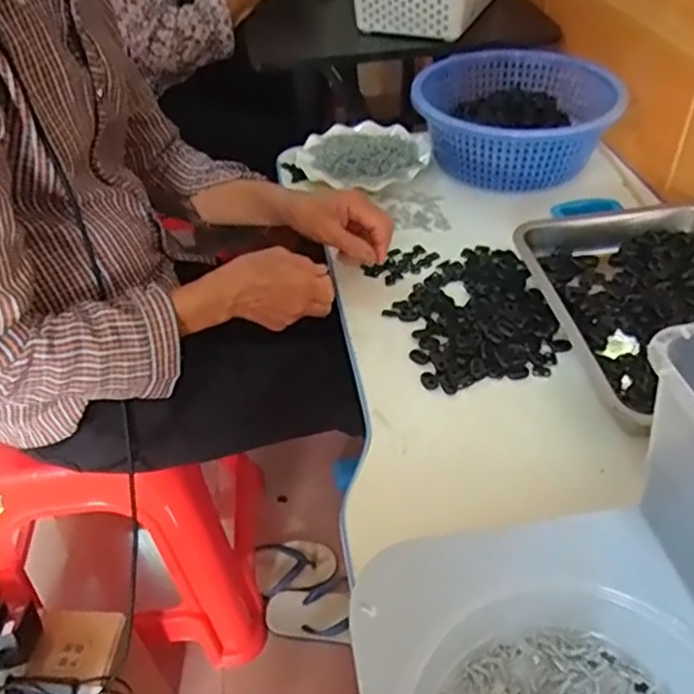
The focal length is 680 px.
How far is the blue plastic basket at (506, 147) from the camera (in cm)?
94.0
